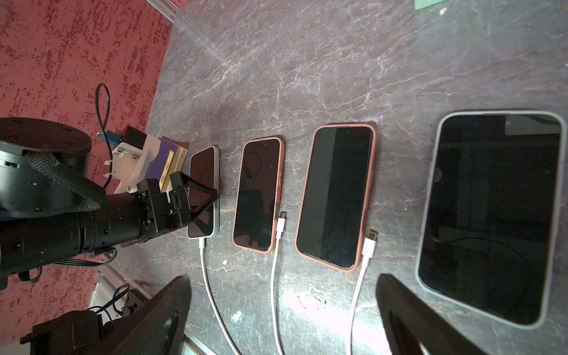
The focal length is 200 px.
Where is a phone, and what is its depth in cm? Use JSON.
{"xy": [490, 223], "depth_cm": 15.8}
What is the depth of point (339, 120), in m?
0.255
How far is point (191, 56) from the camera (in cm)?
51.2
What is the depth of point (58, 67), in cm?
47.4
